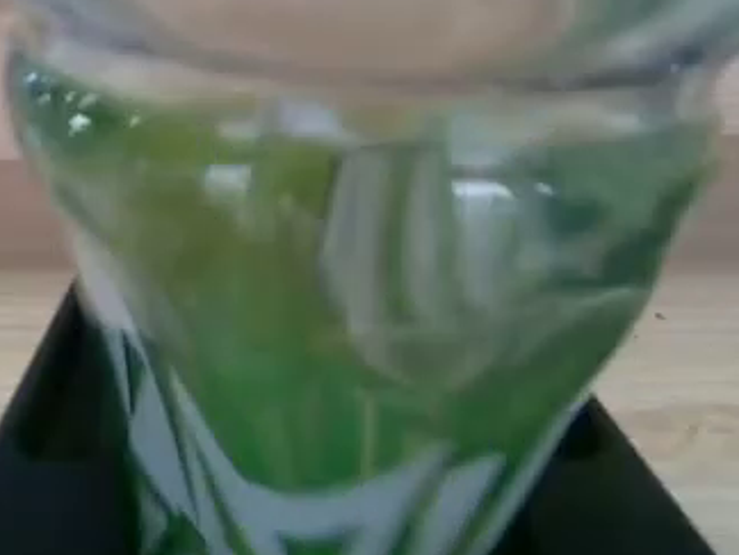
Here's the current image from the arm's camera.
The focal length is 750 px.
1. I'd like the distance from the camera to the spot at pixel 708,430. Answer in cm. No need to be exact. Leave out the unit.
25
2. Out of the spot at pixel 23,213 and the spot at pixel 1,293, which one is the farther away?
spot at pixel 23,213
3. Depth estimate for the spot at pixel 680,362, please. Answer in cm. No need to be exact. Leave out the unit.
28
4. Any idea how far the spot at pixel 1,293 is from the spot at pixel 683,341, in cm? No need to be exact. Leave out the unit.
28
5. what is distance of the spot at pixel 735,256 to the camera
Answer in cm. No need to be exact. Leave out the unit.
33
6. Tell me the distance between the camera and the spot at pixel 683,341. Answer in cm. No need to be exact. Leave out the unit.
29
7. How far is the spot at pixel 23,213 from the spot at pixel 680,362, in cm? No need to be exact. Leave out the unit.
31
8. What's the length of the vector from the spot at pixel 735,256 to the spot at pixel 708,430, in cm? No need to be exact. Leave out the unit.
11
